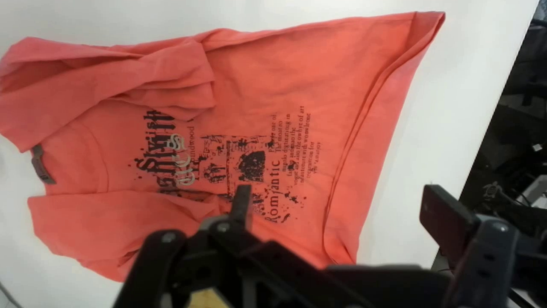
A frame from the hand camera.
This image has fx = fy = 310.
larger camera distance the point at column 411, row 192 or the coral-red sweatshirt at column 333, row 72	The point at column 411, row 192
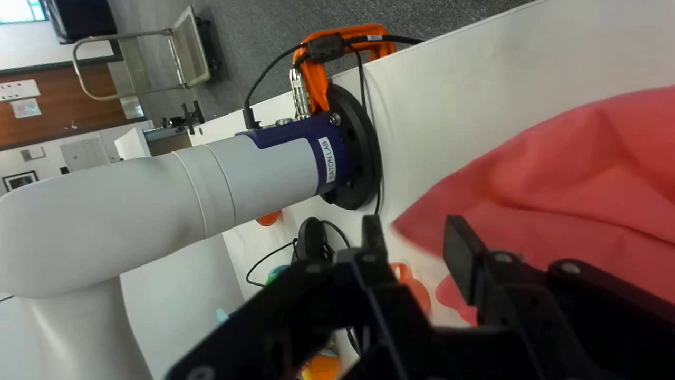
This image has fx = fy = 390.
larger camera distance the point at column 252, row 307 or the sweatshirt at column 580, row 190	The sweatshirt at column 580, row 190
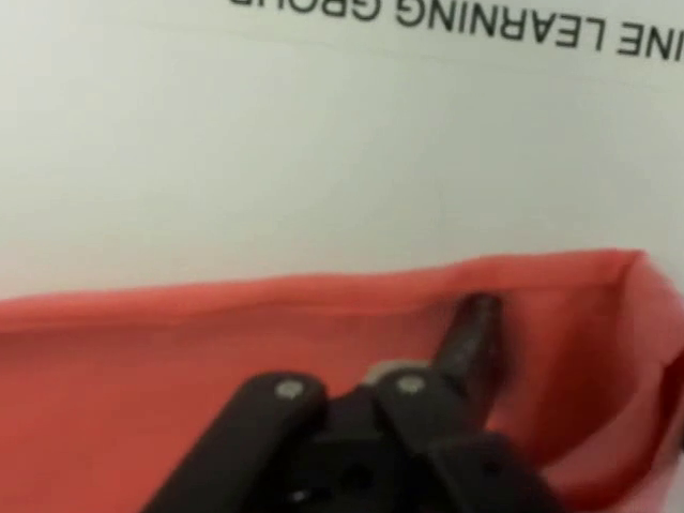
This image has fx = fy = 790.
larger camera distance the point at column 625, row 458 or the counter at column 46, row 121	The counter at column 46, row 121
